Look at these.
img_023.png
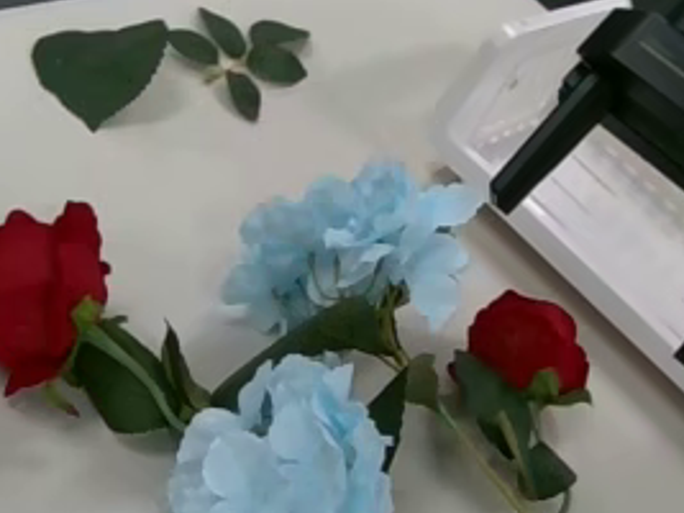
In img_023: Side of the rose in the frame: left.
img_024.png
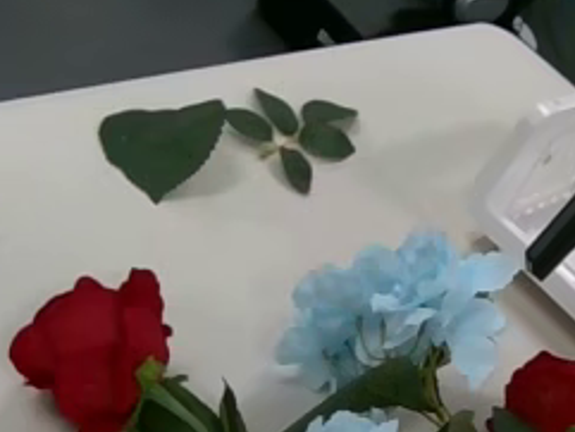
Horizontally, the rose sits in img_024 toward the left.
